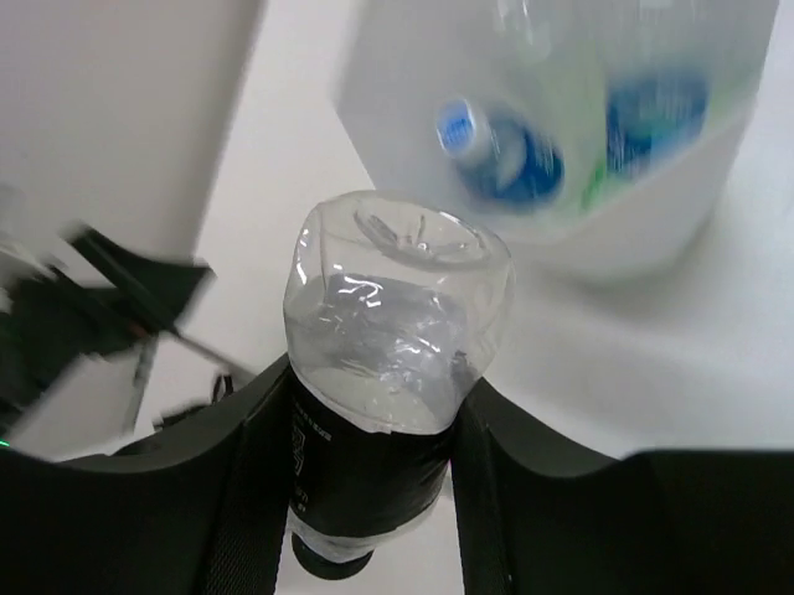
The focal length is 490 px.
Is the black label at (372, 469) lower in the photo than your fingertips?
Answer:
yes
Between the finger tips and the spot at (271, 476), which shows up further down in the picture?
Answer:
the spot at (271, 476)
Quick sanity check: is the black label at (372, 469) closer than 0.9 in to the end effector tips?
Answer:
no
